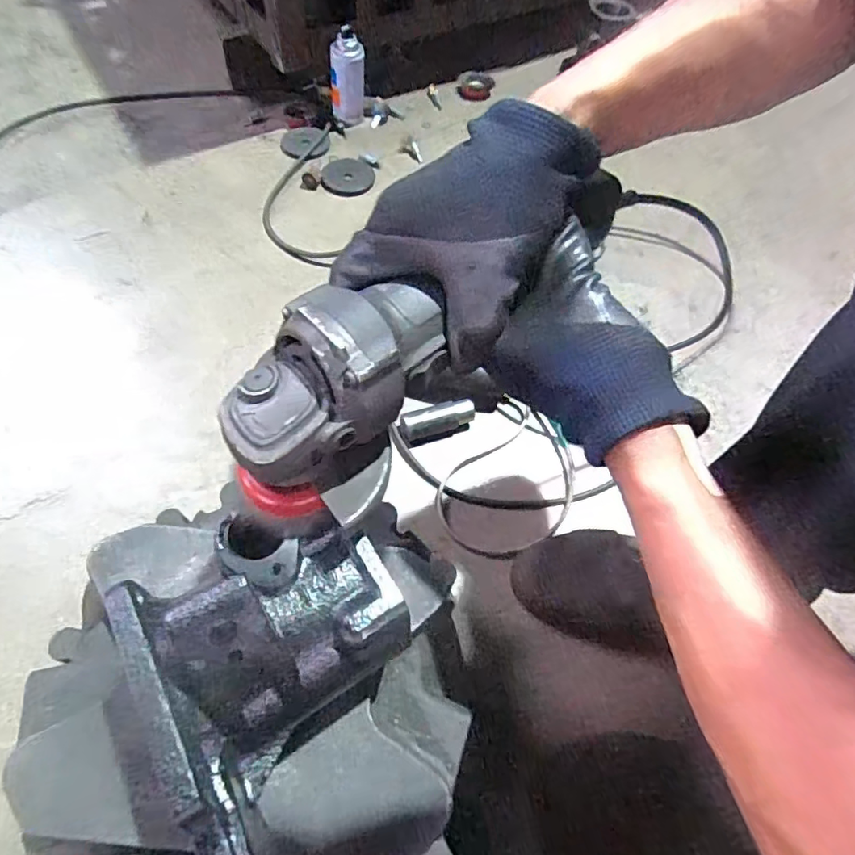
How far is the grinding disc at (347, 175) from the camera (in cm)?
92.5
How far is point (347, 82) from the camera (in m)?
0.93
